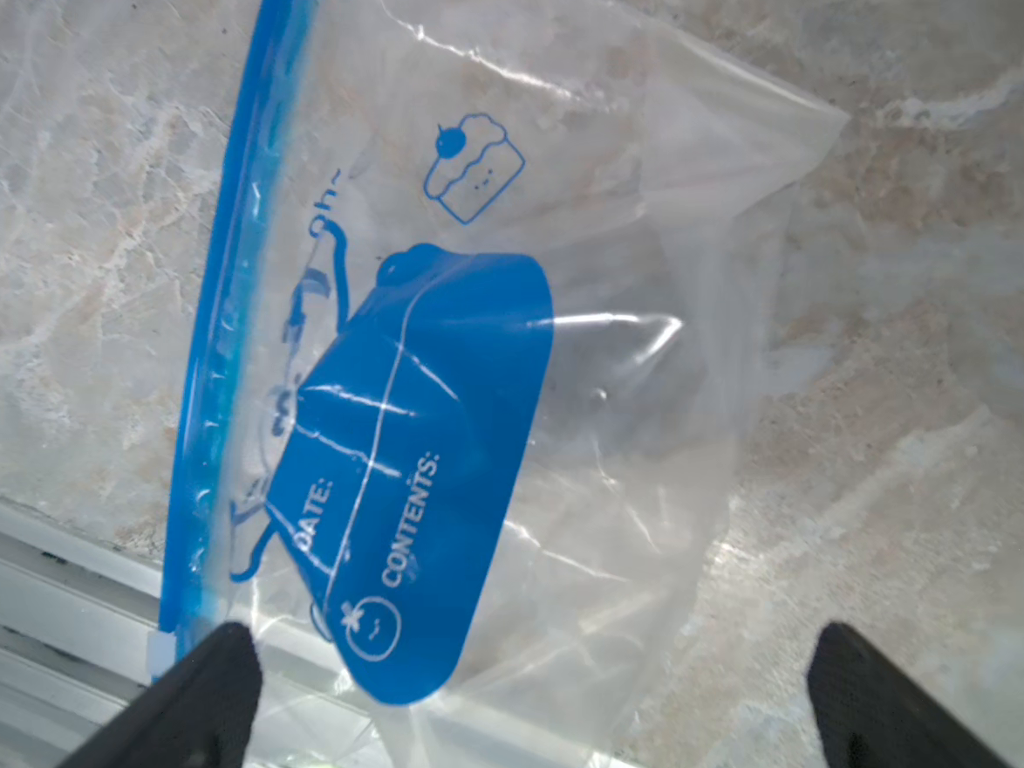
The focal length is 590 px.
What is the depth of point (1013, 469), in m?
0.169
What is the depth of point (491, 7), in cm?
16.7
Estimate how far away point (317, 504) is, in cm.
11.8
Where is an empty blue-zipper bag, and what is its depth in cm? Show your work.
Pixel: (645, 161)
Edge pixels: (197, 313), (732, 477)
Span in the image = sqrt((732 - 197)^2 + (477 - 313)^2) = 560 px
Physical span ≈ 17.0 cm
Depth = focal length * physical span / span in the image = 590 * 17.0 / 560 = 17.9 cm
